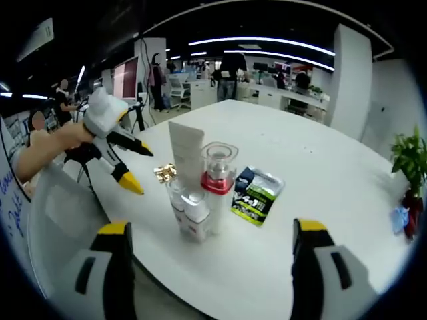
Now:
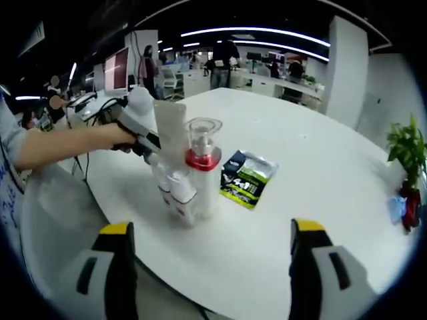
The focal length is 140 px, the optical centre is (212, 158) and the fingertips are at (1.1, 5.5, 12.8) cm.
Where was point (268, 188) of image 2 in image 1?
[276, 206]
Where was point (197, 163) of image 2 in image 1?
[213, 187]
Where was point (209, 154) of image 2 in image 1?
[224, 178]
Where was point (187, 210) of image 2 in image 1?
[200, 228]
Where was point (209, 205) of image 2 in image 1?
[220, 222]
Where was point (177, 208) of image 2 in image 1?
[189, 226]
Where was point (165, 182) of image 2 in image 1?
[180, 202]
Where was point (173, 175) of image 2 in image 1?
[190, 197]
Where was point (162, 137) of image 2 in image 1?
[177, 158]
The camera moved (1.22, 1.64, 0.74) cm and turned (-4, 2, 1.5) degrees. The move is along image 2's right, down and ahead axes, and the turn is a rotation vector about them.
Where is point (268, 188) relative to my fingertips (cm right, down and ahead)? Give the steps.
Match in image 1: (276, 206)
Lens distortion: too large to triangulate
Depth by eye: about 27.9 cm
Right of the camera: about 12.1 cm
Down from the camera: about 6.4 cm
Offset = (right, down, depth) - fingertips = (12.1, 6.4, 27.9) - (1.1, 5.5, 12.8) = (11.0, 0.9, 15.1) cm
Would closing now pinch that exact spot? no
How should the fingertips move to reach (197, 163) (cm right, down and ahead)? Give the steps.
Match in image 1: (213, 187)
Lens distortion: small
Corrected for the turn = (213, 187) rotated by (4, -2, -1.5) degrees = (209, 177)
Disparity in y = 177 - 163 = 14 px
Pixels from centre = 177 - 158 = 19 px
Depth = (focal length * move down - pixels from centre * move ahead) / disparity = (140 * 1.64 - 19 * 0.74) / 14 = (229.6 - 14.06) / 14 = 215.54 / 14 = 15.4 cm
Right of the camera = (x - centre x) * depth / focal length = (197 - 212) * 15.4 / 140 = -1.6 cm
Down from the camera = (y - centre y) * depth / focal length = (163 - 158) * 15.4 / 140 = 0.6 cm
Offset = (right, down, depth) - fingertips = (-1.6, 0.6, 15.4) - (1.1, 5.5, 12.8) = (-2.7, -4.9, 2.6) cm
Would closing now pinch that exact spot? no
